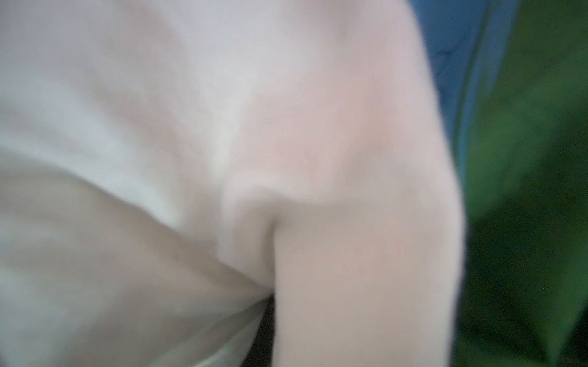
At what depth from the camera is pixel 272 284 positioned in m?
0.108

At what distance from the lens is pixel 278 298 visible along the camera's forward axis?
9.1cm

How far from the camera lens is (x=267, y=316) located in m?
0.076

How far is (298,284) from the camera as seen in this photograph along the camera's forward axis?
94 mm

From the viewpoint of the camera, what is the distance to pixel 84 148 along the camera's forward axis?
0.206 ft

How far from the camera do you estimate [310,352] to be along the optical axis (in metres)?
0.059

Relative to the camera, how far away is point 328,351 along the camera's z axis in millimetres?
86
